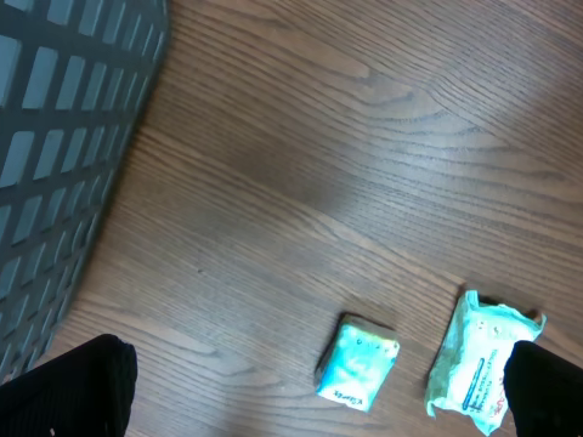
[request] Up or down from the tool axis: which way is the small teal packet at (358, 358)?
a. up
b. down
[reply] b
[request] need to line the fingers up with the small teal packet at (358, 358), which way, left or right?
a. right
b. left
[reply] a
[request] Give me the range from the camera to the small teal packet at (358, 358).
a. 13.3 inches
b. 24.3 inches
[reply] a
